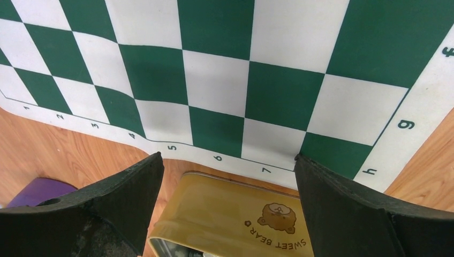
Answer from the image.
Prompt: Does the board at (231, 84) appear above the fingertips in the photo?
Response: yes

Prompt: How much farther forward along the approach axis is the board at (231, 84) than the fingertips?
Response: 2.0 cm

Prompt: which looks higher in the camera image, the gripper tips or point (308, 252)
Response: the gripper tips

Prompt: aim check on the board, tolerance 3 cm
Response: no

